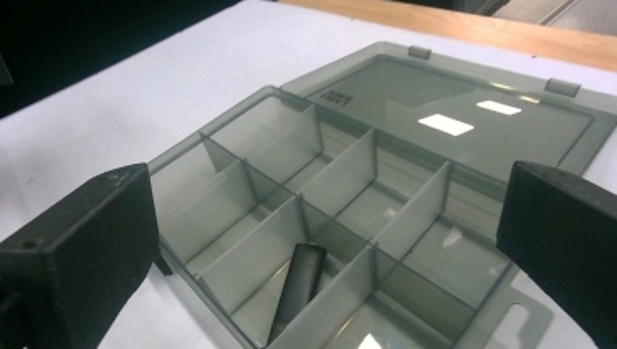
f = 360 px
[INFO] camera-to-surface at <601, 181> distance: 211 millimeters
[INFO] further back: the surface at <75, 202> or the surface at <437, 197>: the surface at <437, 197>
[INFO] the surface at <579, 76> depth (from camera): 281 millimeters
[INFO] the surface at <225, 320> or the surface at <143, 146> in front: the surface at <225, 320>
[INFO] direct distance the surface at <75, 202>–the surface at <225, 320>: 96 millimeters
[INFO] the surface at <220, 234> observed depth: 224 millimeters
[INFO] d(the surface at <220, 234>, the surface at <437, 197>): 130 millimeters
